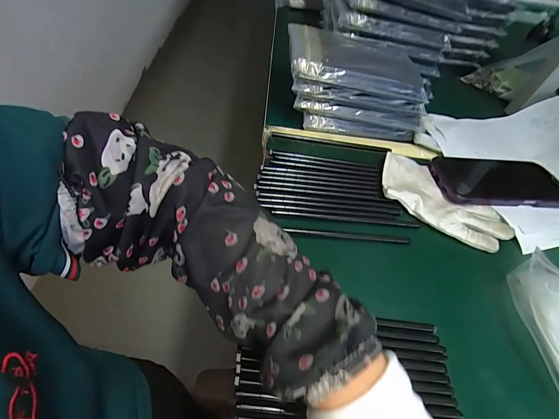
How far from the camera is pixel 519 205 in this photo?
0.410 m

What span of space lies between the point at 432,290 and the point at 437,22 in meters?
0.439

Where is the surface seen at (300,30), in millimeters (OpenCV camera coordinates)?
(31, -272, 468)

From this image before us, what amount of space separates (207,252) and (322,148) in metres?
0.296

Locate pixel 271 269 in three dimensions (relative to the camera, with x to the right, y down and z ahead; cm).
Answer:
(-0.5, 3.6, 18.7)

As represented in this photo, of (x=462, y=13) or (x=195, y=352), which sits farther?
(x=195, y=352)

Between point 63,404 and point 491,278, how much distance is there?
42.0 centimetres

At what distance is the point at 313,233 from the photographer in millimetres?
336

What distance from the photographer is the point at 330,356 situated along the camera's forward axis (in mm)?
166

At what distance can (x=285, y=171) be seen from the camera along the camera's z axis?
0.391 m

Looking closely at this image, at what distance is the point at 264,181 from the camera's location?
1.233ft

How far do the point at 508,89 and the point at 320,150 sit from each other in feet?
1.537

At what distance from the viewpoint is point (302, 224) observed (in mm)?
340

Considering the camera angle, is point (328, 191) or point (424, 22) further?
point (424, 22)

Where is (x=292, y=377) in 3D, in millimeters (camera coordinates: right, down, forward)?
(7, 90, 168)

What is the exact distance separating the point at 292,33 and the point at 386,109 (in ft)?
0.614

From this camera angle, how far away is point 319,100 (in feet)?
1.428

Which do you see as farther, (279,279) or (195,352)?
(195,352)

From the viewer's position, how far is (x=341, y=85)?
0.419m

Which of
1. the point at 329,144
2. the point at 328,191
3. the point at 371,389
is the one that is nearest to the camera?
the point at 371,389

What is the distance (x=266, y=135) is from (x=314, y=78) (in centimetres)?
10.1

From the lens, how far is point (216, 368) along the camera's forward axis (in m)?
0.840

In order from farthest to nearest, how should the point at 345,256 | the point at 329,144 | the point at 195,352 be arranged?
the point at 195,352
the point at 329,144
the point at 345,256
